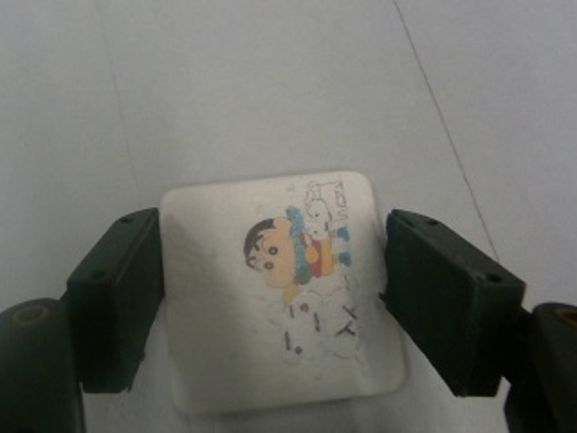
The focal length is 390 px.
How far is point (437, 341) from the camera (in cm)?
7.2
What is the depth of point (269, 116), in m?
0.12
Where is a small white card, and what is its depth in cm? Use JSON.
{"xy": [283, 329], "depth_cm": 9.7}
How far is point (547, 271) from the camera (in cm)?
10.6
